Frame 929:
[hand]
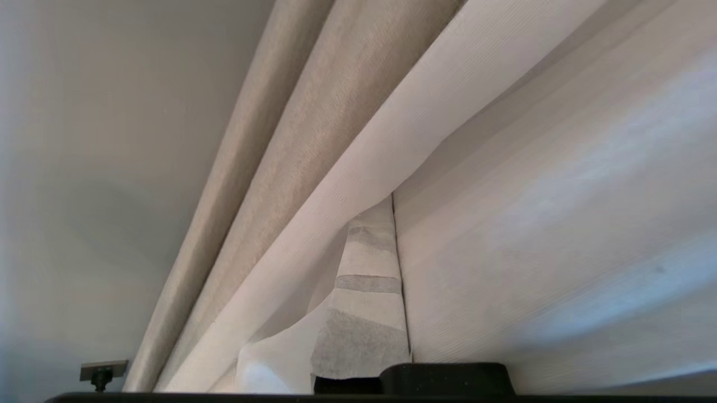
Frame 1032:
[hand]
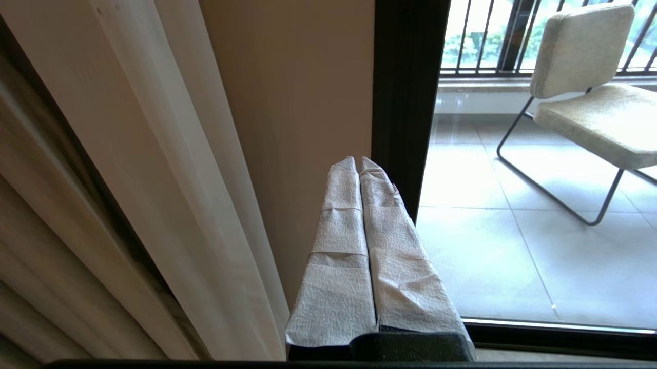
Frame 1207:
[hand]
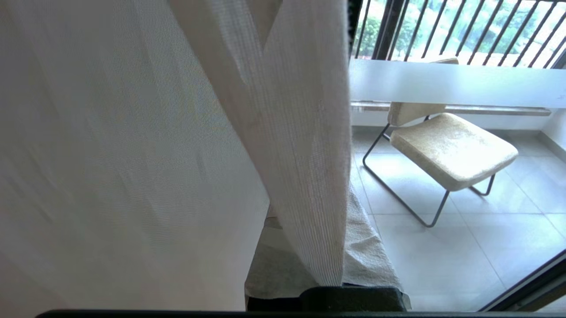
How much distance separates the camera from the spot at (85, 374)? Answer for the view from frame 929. 104.5 centimetres or so.
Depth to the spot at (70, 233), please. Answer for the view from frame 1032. Around 44.9 centimetres.
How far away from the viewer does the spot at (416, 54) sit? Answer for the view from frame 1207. Roughly 198.4 centimetres from the viewpoint.
